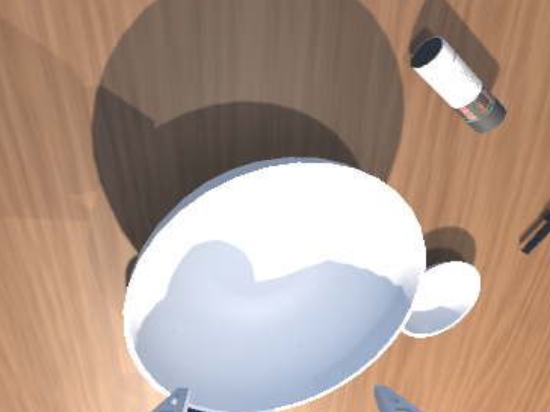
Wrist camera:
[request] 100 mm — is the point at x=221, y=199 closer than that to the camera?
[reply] no
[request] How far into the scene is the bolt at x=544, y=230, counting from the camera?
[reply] 349 mm
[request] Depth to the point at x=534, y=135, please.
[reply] 312 mm
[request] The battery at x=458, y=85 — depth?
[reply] 250 mm
